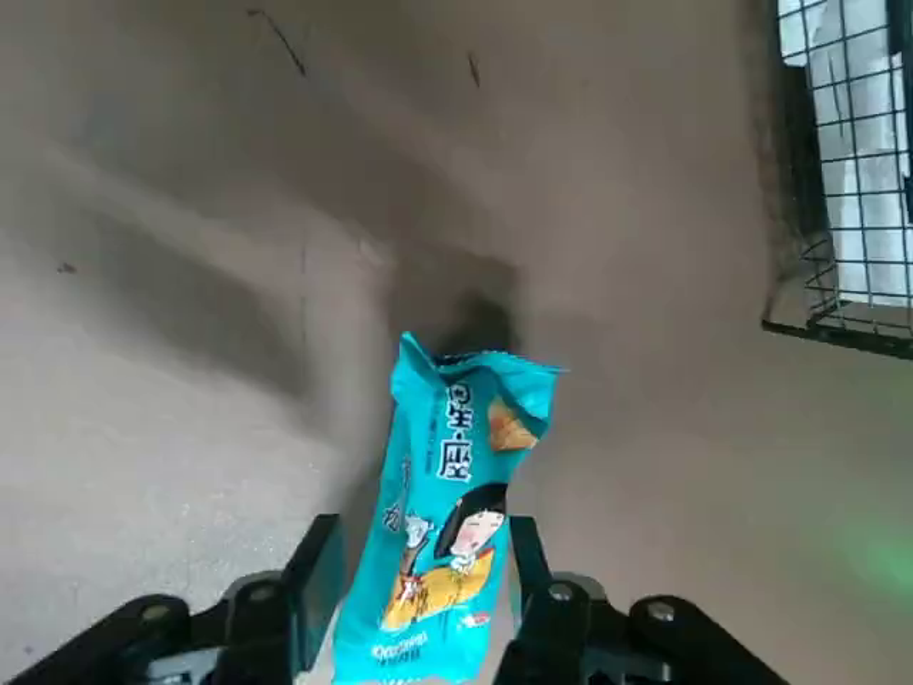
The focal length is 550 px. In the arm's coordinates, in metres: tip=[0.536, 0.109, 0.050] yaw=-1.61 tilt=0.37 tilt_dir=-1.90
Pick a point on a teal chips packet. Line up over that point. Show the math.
Teal chips packet: at (444, 500)
Going straight down, the gripper lands at: (423, 530)
Gap right in the picture ≈ 0.007 m
Gap up in the picture ≈ 0.007 m
Picture right, in the arm's axes = (cos(yaw), sin(yaw)) = (cos(-1.61), sin(-1.61)) = (-0.039, -0.999)
Picture up, in the arm's axes = (-sin(yaw), cos(yaw)) = (0.999, -0.039)
Move = gap right × picture right + gap up × picture up = 0.007 × (-0.039, -0.999) + 0.007 × (0.999, -0.039) = (0.007, -0.007) m
Target = tip + move = (0.536, 0.109) + (0.007, -0.007) = (0.543, 0.102) m
Length of the move = √(0.007² + (-0.007)²) = 0.010 m
Lined up before the move (within 0.02 m)? 0.010 < 0.02, so yes
